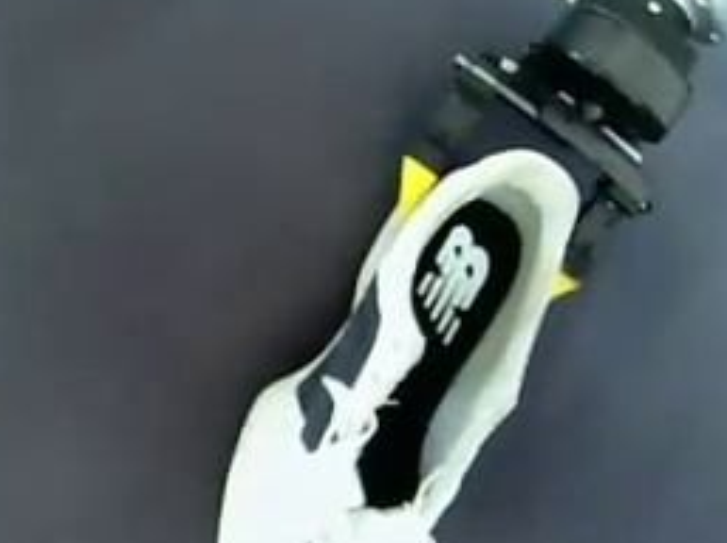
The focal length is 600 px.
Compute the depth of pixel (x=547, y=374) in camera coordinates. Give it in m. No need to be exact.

Depth: 0.36 meters.

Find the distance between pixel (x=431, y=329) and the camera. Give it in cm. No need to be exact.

It's roughly 32 centimeters from the lens.

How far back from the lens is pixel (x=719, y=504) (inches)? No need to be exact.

Somewhere near 15 inches.

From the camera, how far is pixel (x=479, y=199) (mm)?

330 millimeters from the camera.

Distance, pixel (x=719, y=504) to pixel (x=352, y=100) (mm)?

Approximately 394 millimeters.

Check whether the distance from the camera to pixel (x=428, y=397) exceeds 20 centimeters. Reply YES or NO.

YES.

